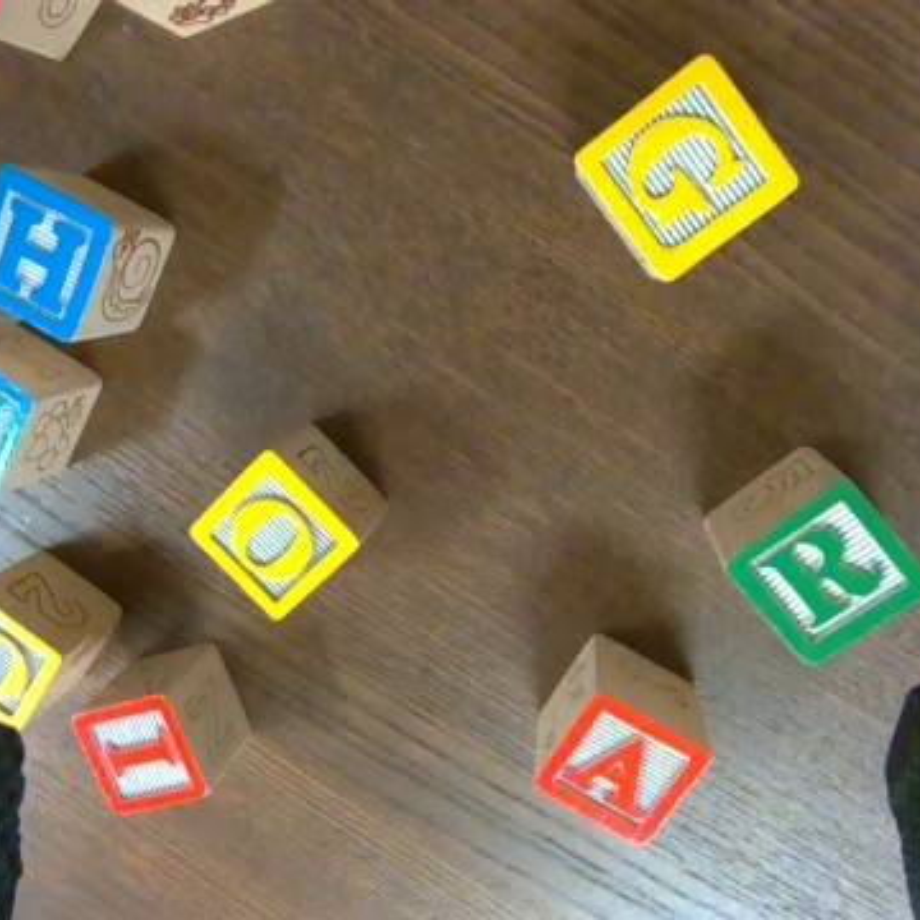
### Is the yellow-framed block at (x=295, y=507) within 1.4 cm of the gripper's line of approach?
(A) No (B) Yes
A

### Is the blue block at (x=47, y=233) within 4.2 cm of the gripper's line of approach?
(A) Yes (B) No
B

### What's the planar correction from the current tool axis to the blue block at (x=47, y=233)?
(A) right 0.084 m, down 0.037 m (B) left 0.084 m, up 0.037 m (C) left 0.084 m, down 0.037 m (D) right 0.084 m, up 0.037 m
B

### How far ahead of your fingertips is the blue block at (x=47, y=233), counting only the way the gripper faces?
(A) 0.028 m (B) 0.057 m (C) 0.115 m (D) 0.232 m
C

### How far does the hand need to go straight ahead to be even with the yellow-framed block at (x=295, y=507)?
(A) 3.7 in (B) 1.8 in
A

